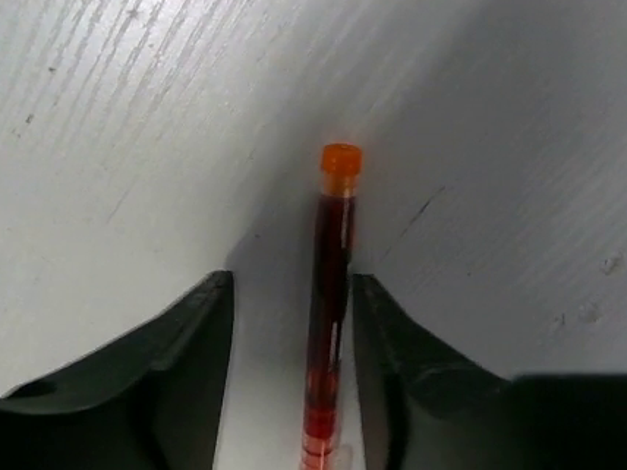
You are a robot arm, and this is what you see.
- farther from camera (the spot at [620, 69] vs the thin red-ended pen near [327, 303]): the thin red-ended pen near [327, 303]
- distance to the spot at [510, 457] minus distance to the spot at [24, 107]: -95mm
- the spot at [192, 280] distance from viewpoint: 154mm
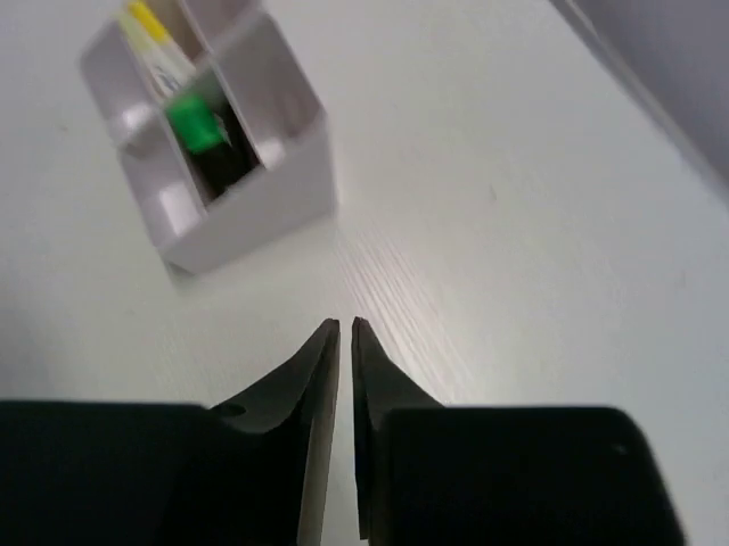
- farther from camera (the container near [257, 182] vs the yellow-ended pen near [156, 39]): the yellow-ended pen
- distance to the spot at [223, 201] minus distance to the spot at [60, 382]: -73mm
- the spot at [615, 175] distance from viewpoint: 401mm
